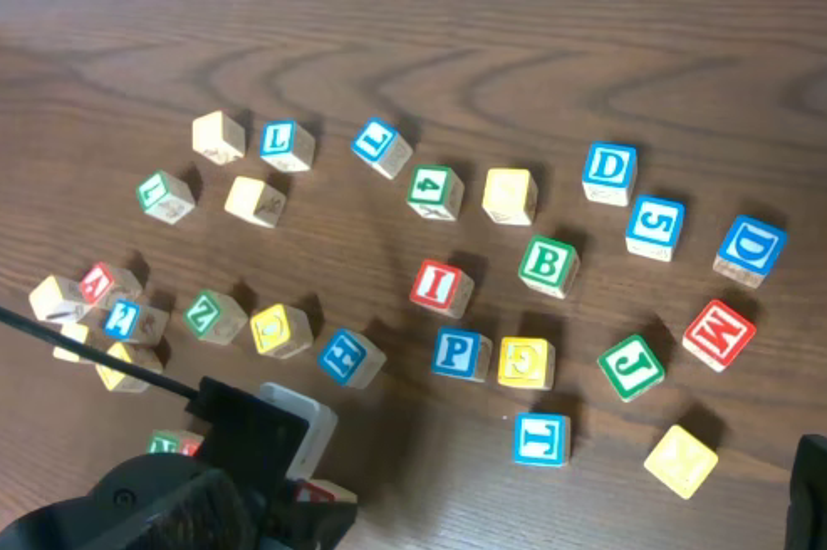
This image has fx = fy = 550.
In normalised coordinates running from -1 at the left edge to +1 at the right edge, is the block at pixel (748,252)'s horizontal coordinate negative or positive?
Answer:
positive
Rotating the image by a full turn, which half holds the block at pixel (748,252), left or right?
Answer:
right
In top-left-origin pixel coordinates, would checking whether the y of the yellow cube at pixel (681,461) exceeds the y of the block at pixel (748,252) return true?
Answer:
yes
